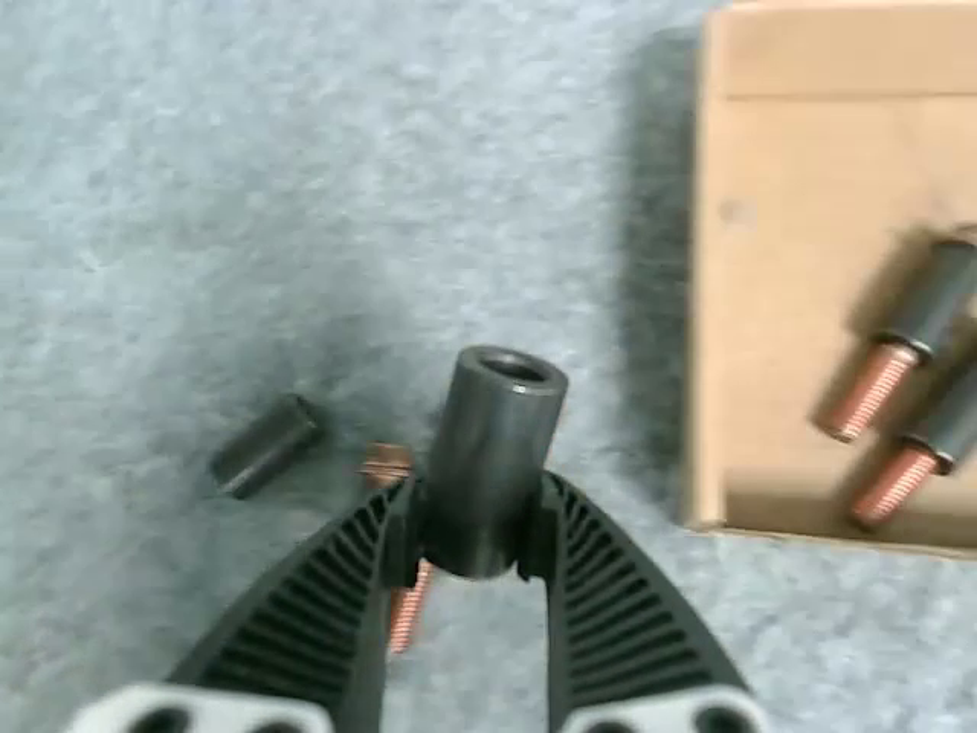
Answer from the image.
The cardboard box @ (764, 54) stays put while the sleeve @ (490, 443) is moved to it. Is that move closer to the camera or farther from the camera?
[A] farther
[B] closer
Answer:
A
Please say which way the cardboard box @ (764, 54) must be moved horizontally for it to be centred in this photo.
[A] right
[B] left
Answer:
B
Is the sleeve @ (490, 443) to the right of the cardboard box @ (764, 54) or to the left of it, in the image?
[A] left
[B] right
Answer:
A
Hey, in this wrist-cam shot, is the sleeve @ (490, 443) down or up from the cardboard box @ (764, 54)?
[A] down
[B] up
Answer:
A
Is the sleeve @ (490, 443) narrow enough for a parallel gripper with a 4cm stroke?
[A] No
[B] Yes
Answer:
B
